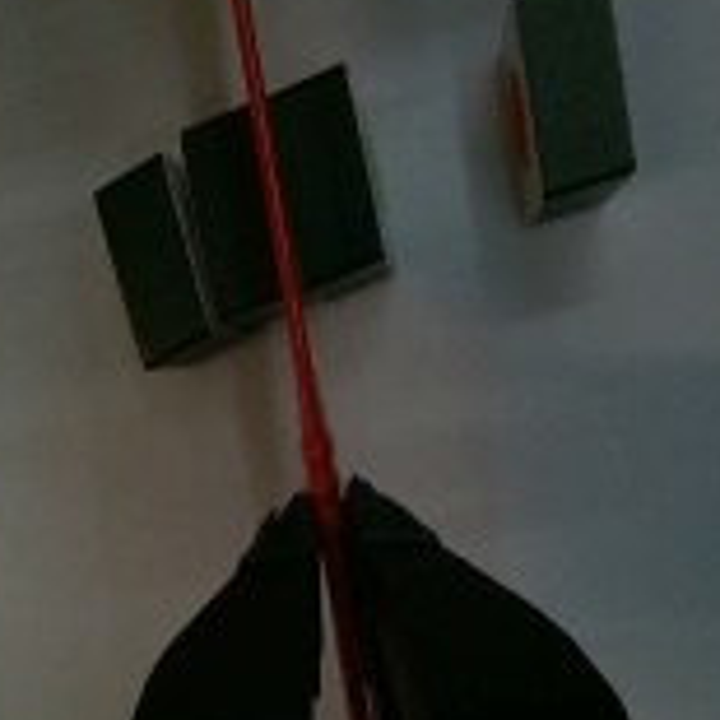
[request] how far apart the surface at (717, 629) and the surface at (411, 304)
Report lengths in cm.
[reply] Close to 10.7cm.
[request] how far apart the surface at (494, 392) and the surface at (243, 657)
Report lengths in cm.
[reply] Close to 13.5cm.
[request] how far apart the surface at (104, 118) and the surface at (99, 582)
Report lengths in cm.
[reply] Close to 10.7cm.
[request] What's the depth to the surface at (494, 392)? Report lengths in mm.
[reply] Somewhere near 207mm.
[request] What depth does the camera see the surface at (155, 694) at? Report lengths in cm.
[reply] Estimated at 7.6cm.
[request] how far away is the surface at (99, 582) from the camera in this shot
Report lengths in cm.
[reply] I'd say 21.9cm.
